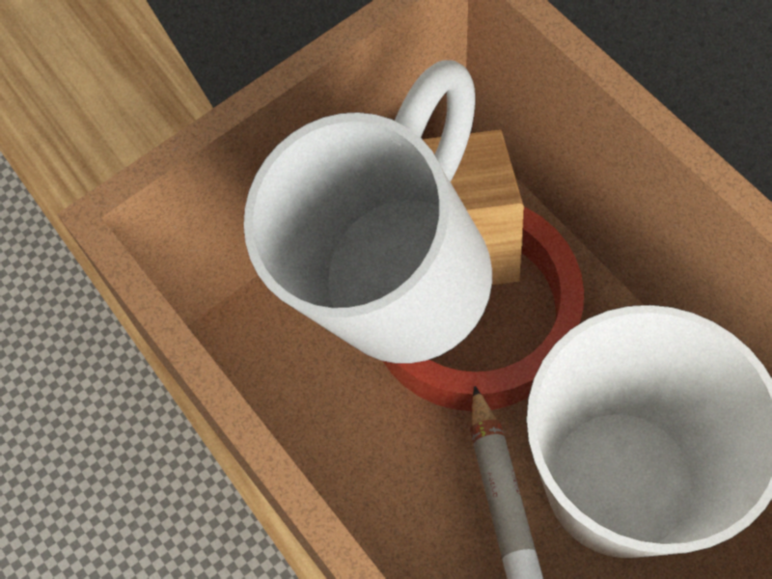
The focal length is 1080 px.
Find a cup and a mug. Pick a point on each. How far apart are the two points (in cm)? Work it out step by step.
Cup: pixel (652, 432), depth ≈ 46.8 cm
Mug: pixel (375, 225), depth ≈ 42.6 cm
Offset in the image plane ≈ 14.8 cm
Depth offset = 46.8 - 42.6 = 4.2 cm
Distance = sqrt(offset in the image plane^2 + depth offset^2) = sqrt(14.8^2 + 4.2^2) = 15.4 cm
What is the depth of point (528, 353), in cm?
49.0
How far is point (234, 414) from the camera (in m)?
0.362
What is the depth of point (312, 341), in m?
0.497
